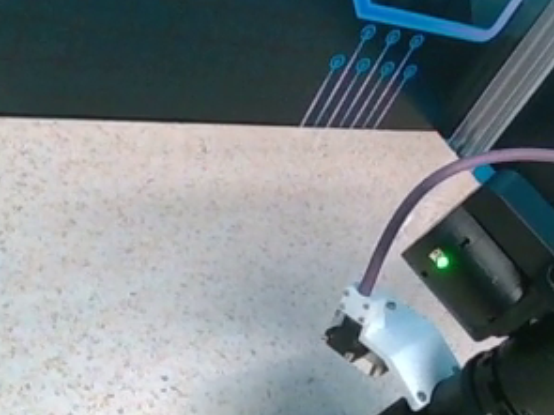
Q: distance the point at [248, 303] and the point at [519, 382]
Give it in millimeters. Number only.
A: 268
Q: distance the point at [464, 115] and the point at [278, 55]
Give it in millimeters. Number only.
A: 333
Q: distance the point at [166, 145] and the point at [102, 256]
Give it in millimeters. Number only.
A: 156
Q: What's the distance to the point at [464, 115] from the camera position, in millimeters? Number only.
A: 927
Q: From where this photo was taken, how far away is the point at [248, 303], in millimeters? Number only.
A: 571
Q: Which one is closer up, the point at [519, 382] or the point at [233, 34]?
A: point at [519, 382]
